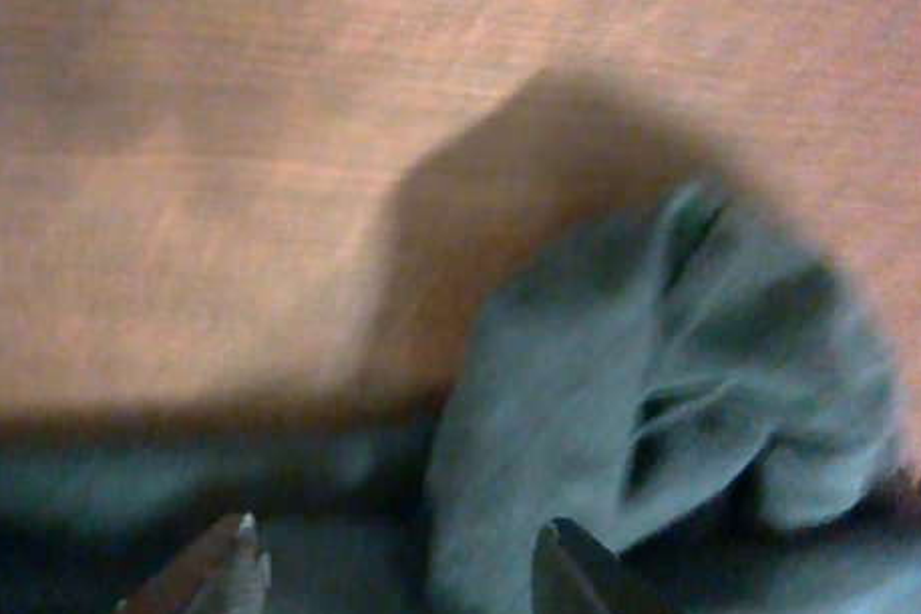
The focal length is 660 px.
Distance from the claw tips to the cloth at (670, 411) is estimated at 3.2 inches.
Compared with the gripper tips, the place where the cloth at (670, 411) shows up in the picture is higher.
